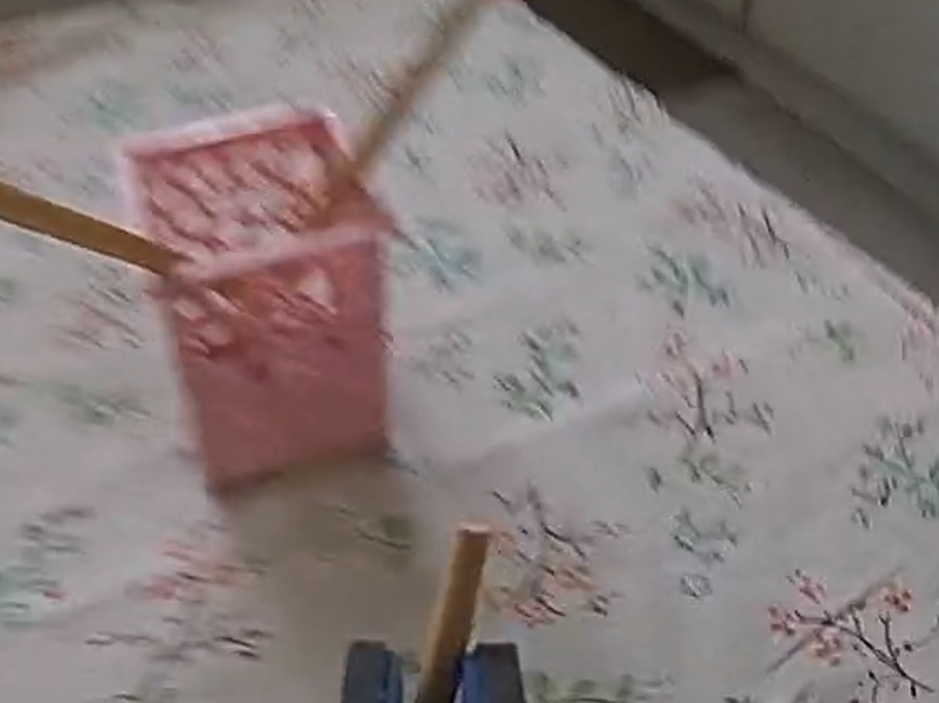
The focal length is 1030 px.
> Let's figure out how wide the pink perforated holder is. In inches, please.
2.6 inches
> When you look at this picture and think about how far things are from the camera, which would you say is nearer, the bamboo chopstick seen at [87, 236] or the pink perforated holder?
the bamboo chopstick
> Longest visible extent of the pink perforated holder (inches)?
4.8 inches
